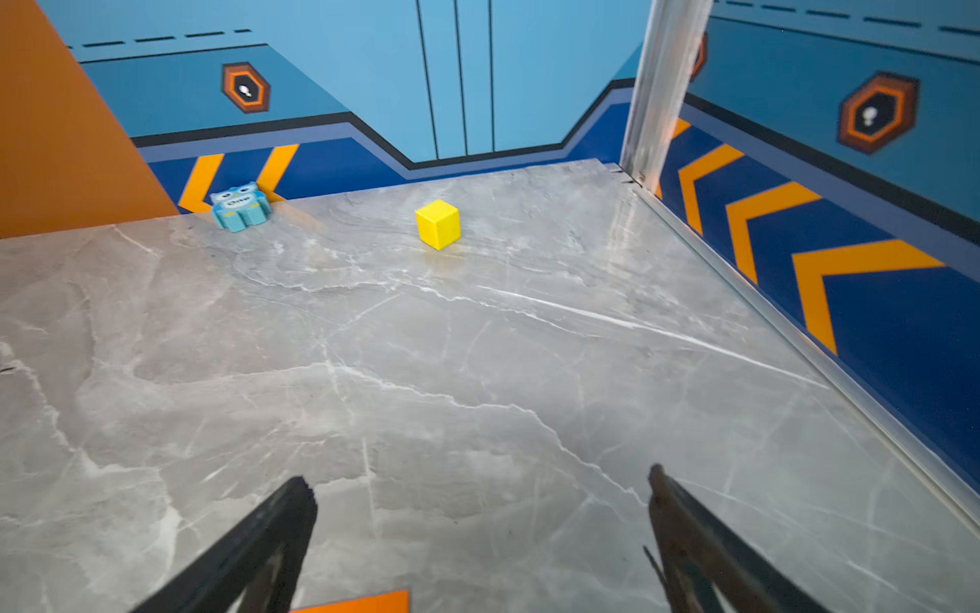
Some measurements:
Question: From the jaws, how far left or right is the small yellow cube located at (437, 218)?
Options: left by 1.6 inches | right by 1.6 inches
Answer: left by 1.6 inches

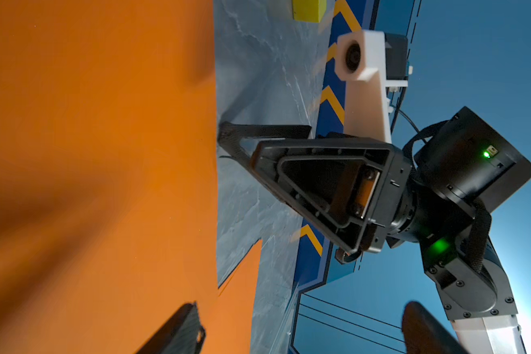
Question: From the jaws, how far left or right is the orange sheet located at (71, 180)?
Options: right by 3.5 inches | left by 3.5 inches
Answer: left by 3.5 inches

